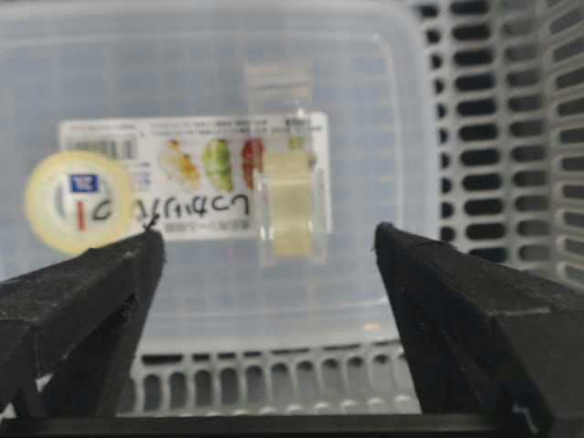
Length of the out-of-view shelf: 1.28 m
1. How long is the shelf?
1.28 m
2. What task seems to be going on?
Picking a container from a basket
3. Is it the round yellow sticker near (70, 202) or the slotted basket walls near (511, 138) that's farther from the camera?
slotted basket walls
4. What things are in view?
A clear plastic container with a printed label and a round yellow sticker, a grey slotted basket, and two black gripper jaws.
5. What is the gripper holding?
Nothing is clearly held; the open jaws are over a clear plastic container.
